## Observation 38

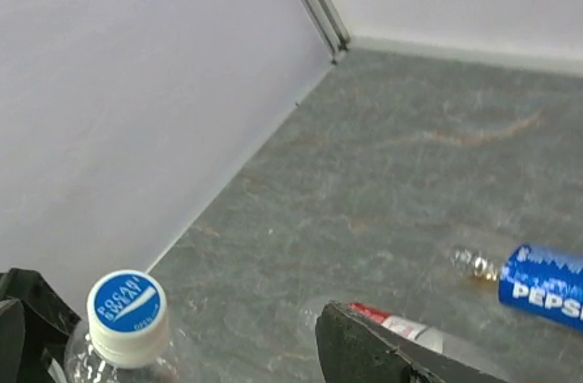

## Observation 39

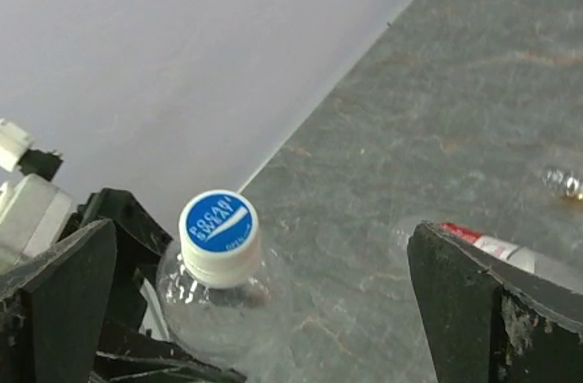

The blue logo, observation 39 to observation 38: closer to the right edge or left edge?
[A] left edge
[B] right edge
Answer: [A]
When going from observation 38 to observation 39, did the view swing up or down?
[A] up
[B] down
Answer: [B]
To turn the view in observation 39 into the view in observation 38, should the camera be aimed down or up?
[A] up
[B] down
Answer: [A]
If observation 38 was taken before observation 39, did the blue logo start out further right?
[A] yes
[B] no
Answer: [B]
